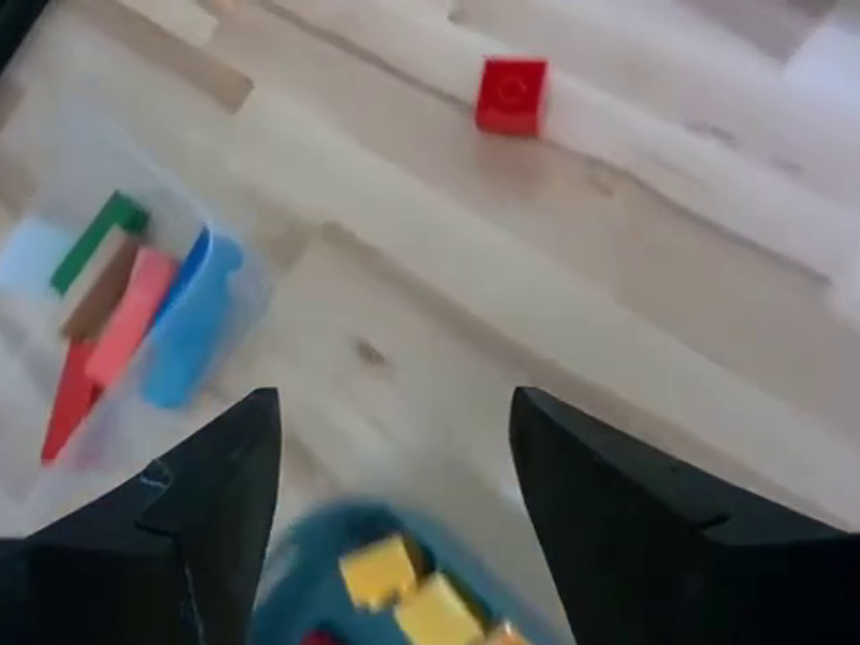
**Looking at a see-through print of this image from behind, is the red cube seen at 513,86 to the right or left of the green block seen at 124,214?**
left

**Seen from the camera, would moving leftward make the gripper's sideways miss of the red cube seen at 513,86 worse?**
yes

**Looking through the camera, which side of the yellow block seen at 378,567 does the orange block seen at 154,267 not sit on, left or right?**
right

**Would it be wrong to say the gripper is to the right of the orange block seen at 154,267 in the wrist camera image?**
no

**Holding the gripper still, which way must the green block seen at 124,214 be shifted, left or right as the camera sees it, to end up at the gripper?**
right

